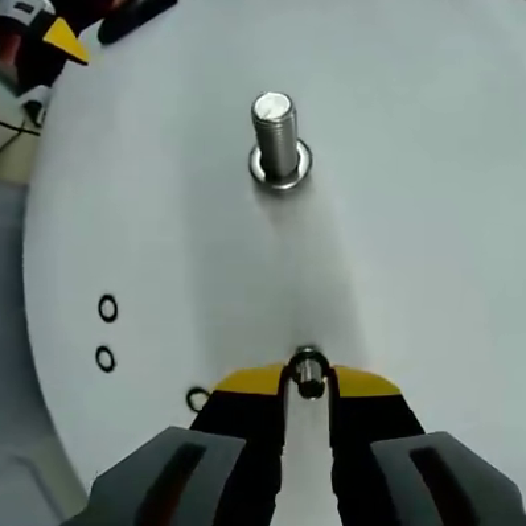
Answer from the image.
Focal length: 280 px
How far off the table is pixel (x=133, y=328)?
About 0.0cm
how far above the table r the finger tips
About 2.2cm
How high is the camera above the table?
About 15.8cm
